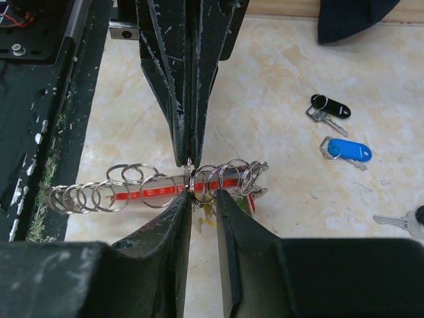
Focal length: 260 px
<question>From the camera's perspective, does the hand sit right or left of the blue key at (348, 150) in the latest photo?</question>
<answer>left</answer>
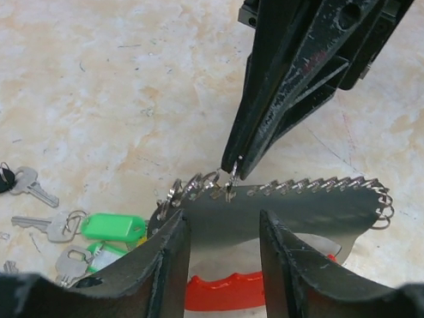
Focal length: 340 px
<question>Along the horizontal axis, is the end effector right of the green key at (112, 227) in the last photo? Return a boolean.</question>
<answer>true</answer>
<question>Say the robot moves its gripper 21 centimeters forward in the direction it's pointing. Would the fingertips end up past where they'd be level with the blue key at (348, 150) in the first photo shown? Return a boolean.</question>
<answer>true</answer>
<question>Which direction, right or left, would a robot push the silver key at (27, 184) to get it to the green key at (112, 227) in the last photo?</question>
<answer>right</answer>
